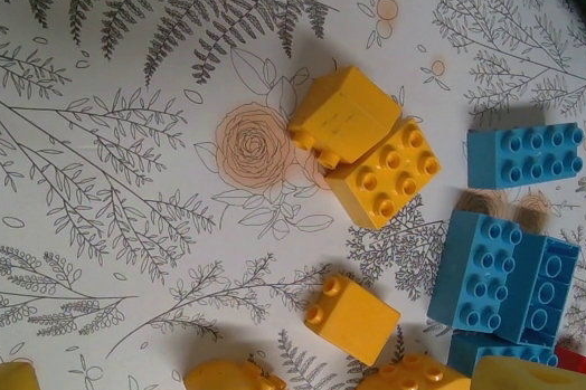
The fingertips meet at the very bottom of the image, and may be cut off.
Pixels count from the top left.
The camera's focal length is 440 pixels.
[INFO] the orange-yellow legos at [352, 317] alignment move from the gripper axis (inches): 2.0 right, then 2.6 down
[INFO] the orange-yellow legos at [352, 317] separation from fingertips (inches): 5.2
